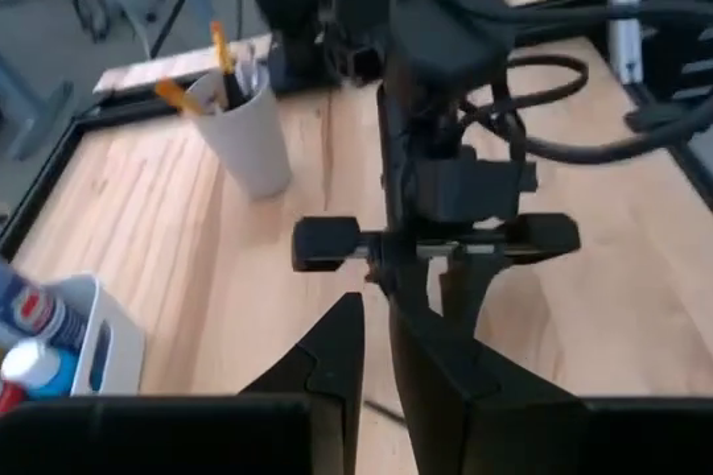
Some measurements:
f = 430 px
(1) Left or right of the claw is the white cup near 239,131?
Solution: Left, that's it.
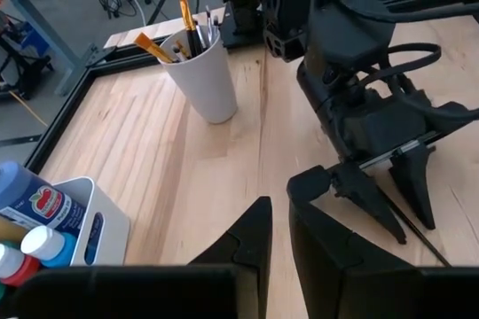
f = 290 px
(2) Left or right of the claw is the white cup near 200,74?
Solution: Left, that's it.
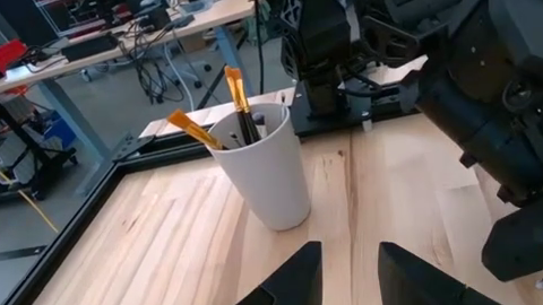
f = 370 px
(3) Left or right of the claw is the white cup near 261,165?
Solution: Left, that's it.
